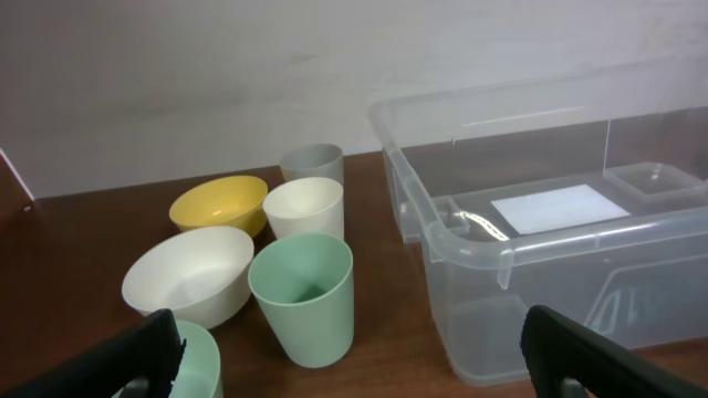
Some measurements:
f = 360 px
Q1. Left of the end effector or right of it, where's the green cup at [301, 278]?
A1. left

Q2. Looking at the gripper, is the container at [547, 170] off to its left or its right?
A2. right

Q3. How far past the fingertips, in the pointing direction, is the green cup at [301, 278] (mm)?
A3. 167

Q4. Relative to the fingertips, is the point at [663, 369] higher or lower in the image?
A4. lower

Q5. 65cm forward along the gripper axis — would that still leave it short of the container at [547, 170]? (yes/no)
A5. no

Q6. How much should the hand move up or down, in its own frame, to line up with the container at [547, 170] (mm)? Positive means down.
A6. 94

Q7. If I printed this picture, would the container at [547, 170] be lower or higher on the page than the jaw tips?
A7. higher

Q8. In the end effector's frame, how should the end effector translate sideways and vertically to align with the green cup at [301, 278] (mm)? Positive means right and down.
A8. [-44, 116]

